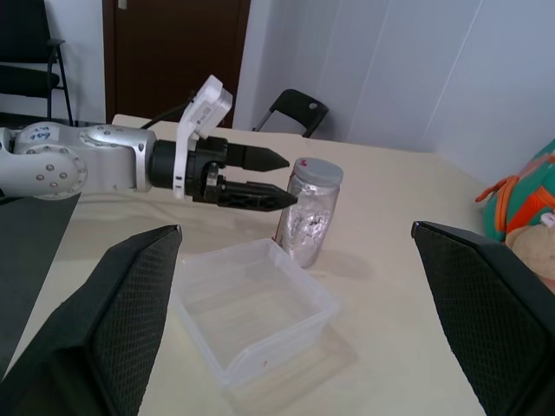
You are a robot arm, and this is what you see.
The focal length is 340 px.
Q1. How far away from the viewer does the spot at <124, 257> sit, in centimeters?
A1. 7.2

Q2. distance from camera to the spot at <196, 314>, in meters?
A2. 0.299

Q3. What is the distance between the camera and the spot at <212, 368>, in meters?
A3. 0.258

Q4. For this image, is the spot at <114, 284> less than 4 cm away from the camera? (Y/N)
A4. N

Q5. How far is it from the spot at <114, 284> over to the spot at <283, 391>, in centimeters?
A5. 23.5

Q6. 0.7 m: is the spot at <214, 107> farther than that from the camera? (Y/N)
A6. N

